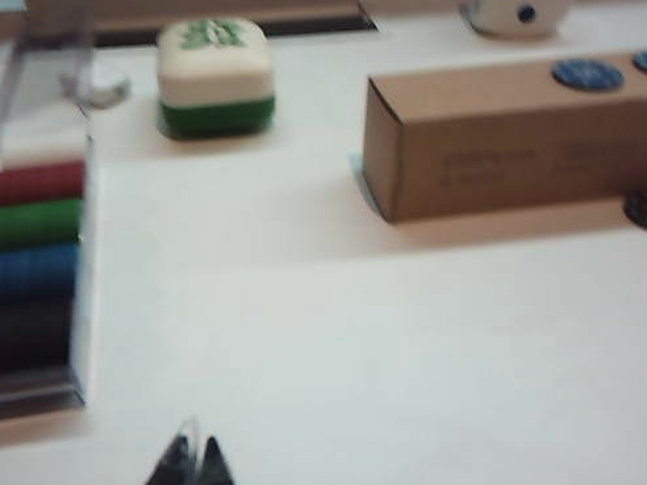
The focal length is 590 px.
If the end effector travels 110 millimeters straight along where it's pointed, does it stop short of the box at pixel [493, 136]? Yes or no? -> yes
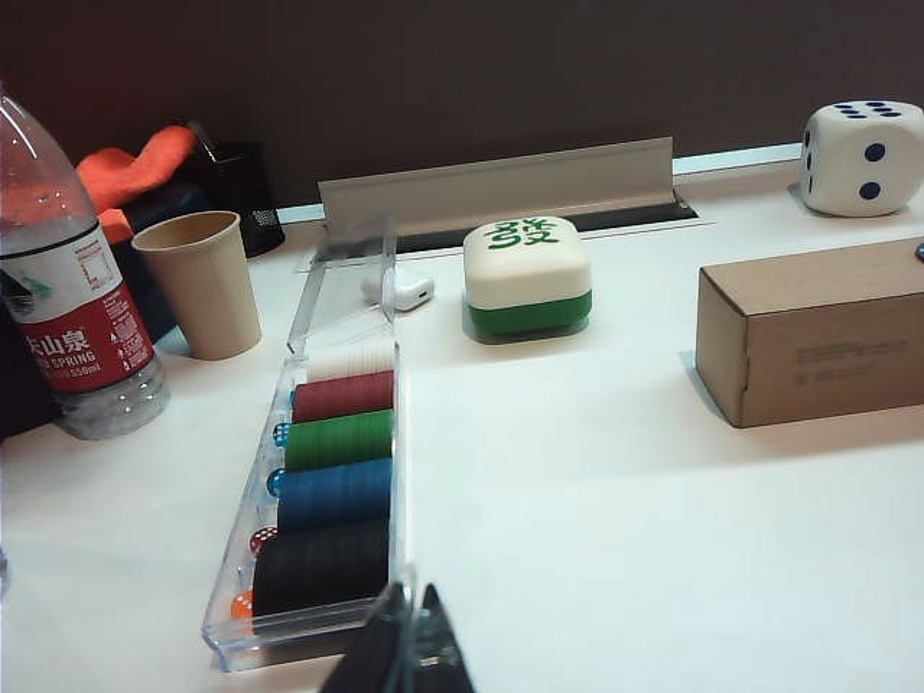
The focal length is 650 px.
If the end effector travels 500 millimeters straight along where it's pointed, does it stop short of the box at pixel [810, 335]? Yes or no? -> no
